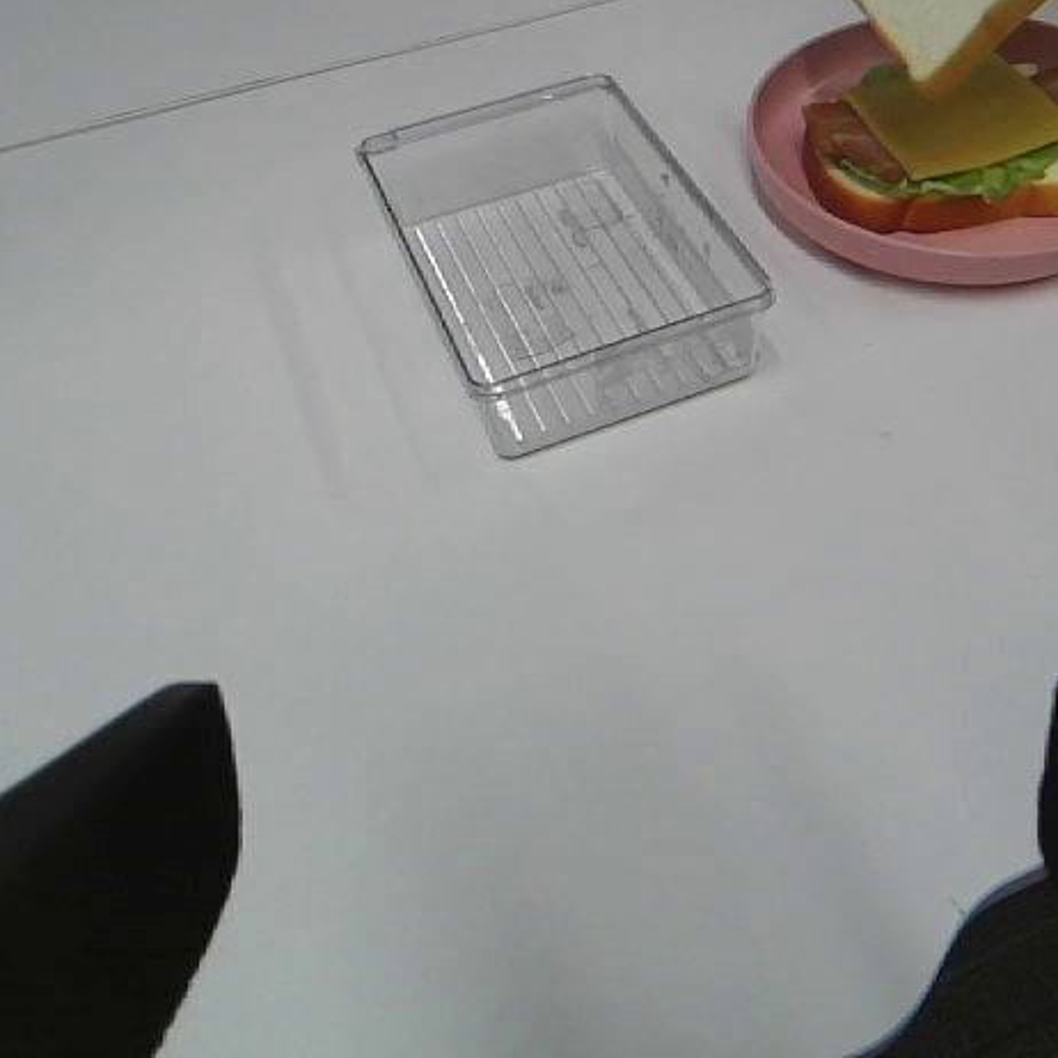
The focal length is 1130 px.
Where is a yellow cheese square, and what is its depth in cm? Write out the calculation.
Position in the image: (995, 117)
Opposite edges: (871, 130), (1044, 95)
Size in the image = sqrt((1044 - 871)**2 + (130 - 95)**2) = 177 px
True size ~ 9.1 cm
Depth = focal length * true size / size in the image = 1130 * 9.1 / 177 = 58.1 cm
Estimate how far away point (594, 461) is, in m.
0.471
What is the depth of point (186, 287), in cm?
55.7
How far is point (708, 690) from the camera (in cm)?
39.9
